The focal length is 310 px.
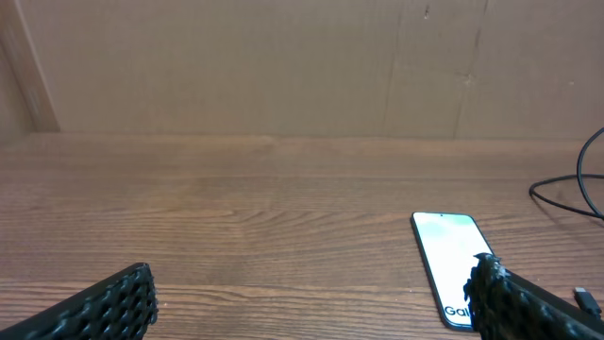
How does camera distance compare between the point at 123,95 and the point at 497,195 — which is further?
the point at 123,95

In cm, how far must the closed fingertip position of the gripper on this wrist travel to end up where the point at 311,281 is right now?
22.3

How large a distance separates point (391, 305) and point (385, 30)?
445 mm

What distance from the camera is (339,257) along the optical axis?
33.2 cm

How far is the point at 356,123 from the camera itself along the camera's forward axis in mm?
605

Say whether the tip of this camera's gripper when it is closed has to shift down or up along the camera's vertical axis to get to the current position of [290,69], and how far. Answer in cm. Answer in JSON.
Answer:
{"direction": "up", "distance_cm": 21.8}

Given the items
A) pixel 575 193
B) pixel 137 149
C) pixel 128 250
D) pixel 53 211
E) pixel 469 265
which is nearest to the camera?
pixel 469 265

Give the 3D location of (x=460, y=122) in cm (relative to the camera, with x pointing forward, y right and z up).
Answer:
(60.2, 31.0, 9.5)

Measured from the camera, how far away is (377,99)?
22.97 inches

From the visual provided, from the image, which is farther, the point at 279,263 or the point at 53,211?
the point at 53,211

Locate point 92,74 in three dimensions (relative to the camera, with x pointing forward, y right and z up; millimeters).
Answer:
(568, -394, 180)

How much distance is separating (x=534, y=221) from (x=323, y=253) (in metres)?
0.28

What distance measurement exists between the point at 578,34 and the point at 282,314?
2.179 feet

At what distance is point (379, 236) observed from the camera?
0.36m

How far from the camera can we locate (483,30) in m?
0.53

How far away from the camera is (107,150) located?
555 millimetres

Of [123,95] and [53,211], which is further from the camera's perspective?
[123,95]

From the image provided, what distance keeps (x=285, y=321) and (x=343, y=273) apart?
79 millimetres

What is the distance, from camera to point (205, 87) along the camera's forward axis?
0.58 meters

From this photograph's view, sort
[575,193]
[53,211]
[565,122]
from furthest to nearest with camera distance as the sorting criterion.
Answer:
[565,122], [575,193], [53,211]

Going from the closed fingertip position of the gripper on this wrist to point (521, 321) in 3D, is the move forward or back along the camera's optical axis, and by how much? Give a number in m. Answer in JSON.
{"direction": "back", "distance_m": 0.022}

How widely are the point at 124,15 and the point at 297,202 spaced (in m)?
0.44

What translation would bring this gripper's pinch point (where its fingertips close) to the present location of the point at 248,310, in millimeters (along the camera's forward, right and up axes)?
(181, -48, -92)

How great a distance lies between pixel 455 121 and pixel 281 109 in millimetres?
342

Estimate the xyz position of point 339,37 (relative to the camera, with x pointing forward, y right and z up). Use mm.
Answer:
(532, 63, 232)

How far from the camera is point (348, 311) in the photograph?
0.28 m

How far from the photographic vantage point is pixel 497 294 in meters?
0.08
